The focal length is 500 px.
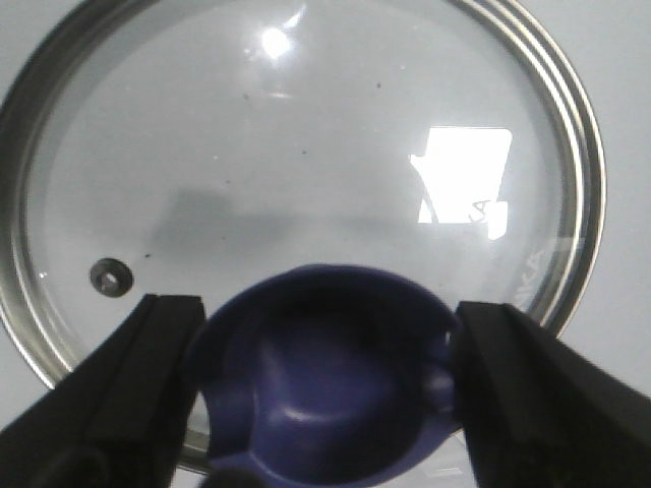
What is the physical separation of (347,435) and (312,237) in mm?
58

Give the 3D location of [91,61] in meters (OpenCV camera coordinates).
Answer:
(-0.056, -0.038, 0.120)

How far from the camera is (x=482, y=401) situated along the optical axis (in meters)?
0.090

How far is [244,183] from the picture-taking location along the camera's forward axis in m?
0.139

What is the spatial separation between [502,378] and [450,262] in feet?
0.245

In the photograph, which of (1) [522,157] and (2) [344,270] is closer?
(2) [344,270]

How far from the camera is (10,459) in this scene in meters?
0.066

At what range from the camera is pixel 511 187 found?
5.91 inches

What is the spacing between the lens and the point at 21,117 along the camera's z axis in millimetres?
119

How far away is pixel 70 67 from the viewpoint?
118 mm

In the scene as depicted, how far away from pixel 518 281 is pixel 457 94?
0.068 meters

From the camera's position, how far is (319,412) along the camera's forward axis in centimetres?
11.1

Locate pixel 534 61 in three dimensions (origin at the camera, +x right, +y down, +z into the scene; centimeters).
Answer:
(5.5, -4.3, 13.3)

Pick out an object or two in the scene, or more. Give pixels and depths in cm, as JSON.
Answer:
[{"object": "lid", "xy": [305, 163], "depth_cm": 13.8}]

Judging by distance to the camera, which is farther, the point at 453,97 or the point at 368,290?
the point at 453,97

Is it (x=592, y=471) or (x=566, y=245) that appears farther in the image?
(x=566, y=245)

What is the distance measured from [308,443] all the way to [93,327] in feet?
0.263

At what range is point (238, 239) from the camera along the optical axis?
14.6cm
